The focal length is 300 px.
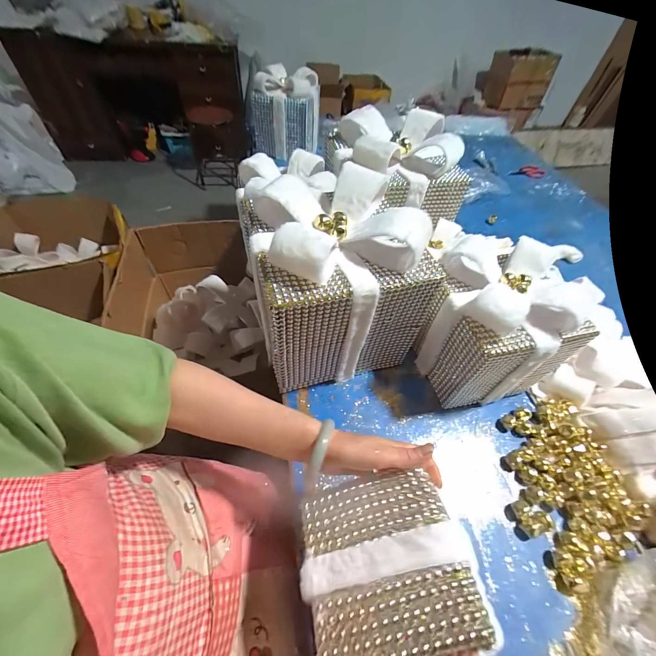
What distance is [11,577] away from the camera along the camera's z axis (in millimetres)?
168

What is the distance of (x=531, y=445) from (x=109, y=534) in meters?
0.609

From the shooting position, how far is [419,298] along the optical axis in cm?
46.5

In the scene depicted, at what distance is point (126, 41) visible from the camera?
1.799m

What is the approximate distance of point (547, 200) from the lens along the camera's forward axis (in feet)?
3.282

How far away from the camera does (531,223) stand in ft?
3.083

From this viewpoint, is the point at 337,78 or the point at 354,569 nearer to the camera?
the point at 354,569

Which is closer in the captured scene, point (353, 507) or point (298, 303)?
point (353, 507)

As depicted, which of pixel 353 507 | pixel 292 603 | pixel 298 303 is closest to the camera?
pixel 353 507

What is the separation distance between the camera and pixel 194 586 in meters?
0.329

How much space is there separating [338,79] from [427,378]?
73.39 inches

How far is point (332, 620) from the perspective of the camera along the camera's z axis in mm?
282

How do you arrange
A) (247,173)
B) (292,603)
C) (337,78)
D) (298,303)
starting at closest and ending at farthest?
(298,303)
(292,603)
(247,173)
(337,78)

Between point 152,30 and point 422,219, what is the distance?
2214 mm

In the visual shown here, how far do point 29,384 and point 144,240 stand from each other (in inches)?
48.55

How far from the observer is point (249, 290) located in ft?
3.847

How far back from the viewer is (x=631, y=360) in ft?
2.109

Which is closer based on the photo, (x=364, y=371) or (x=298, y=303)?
(x=298, y=303)

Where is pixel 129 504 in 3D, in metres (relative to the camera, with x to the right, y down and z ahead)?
(-0.215, 0.192, 0.330)

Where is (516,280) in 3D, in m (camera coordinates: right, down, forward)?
(0.300, -0.075, 0.484)

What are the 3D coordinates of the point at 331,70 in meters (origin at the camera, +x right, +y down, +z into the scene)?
(0.016, -1.369, 1.616)

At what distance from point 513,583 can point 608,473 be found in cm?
23.5

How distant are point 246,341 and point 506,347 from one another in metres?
0.828
